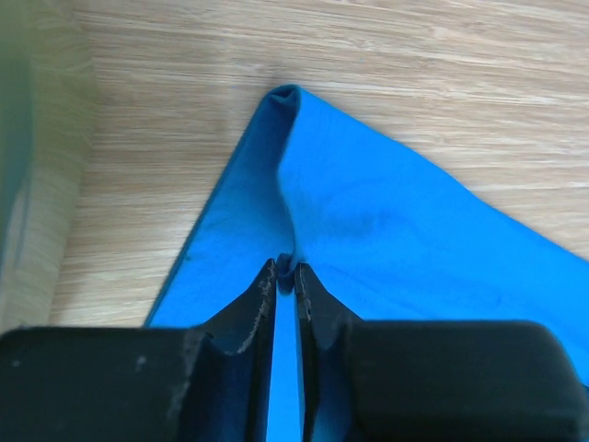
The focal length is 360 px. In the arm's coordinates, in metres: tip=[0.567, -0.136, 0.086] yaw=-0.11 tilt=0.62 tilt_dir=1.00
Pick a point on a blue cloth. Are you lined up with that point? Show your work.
Blue cloth: at (398, 239)
Going straight down, the gripper lands at: (251, 217)
Gap right in the image: about 0.098 m
Gap up in the image: about -0.022 m
Image right, in the arm's axes = (cos(yaw), sin(yaw)) = (cos(-0.11), sin(-0.11)) = (0.994, -0.110)
Image up, in the arm's axes = (-sin(yaw), cos(yaw)) = (0.110, 0.994)
Move = gap right * image right + gap up * image up = 0.098 * (0.994, -0.110) + (-0.022) * (0.110, 0.994) = (0.095, -0.033) m
New position = tip + move = (0.567, -0.136) + (0.095, -0.033) = (0.662, -0.169) m
Distance to move = sqrt(0.095^2 + (-0.033)^2) = 0.101 m
Lined up (within 0.02 m)? 0.101 >= 0.02, so no
